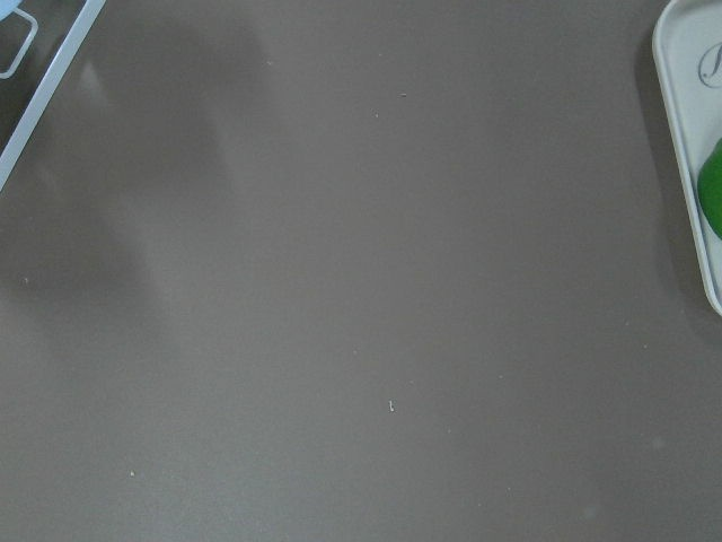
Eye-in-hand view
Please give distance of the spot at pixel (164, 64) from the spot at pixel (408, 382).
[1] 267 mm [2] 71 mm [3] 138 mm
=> [1]
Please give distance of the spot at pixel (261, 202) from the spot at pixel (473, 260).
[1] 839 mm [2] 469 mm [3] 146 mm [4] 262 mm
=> [3]
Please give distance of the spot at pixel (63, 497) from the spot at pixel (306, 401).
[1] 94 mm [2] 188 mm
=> [2]
